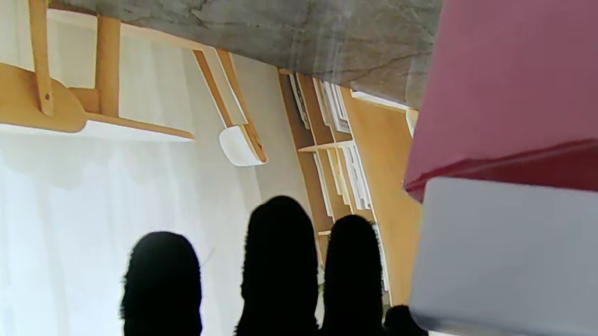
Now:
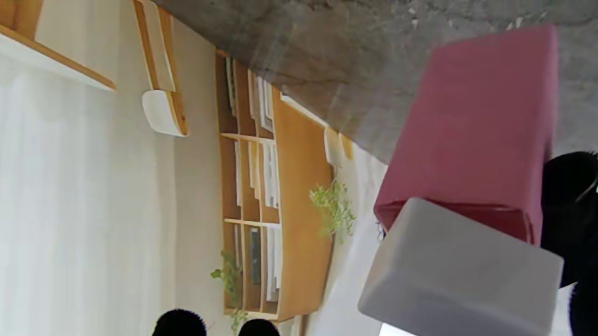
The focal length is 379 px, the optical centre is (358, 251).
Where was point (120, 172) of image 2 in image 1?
[213, 213]
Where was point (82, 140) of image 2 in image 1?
[175, 193]
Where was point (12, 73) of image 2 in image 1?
[107, 152]
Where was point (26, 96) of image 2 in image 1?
[122, 168]
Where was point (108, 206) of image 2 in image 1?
[208, 247]
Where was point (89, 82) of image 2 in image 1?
[170, 139]
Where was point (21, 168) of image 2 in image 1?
[130, 232]
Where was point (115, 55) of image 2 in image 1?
[188, 107]
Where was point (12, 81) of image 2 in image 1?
[108, 158]
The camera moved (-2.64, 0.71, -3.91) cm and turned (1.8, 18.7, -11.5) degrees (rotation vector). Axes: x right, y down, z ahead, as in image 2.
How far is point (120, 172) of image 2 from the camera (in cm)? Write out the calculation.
Same point in image 1: (213, 213)
Lens distortion: small
With the camera's turn undone = (213, 213) rotated by (-1.8, -18.7, 11.5) degrees = (59, 171)
Parallax in x = 59 - 120 = -61 px
Pixels from centre = 59 - 358 = -299 px
Depth = (focal length × move right - pixels from centre × move ahead) / parallax = (379 × (-2.64) - (-299) × (-3.91)) / (-61) = (-1000.56 - 1169.09) / (-61) = -2169.65 / (-61) = 35.6 cm
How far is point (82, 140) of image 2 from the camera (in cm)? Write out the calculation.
Same point in image 1: (175, 193)
Lens distortion: small
With the camera's turn undone = (175, 193) rotated by (-1.8, -18.7, 11.5) degrees = (9, 134)
Parallax in x = 9 - 82 = -73 px
Pixels from centre = 9 - 358 = -349 px
Depth = (focal length × move right - pixels from centre × move ahead) / parallax = (379 × (-2.64) - (-349) × (-3.91)) / (-73) = (-1000.56 - 1364.59) / (-73) = -2365.15 / (-73) = 32.4 cm
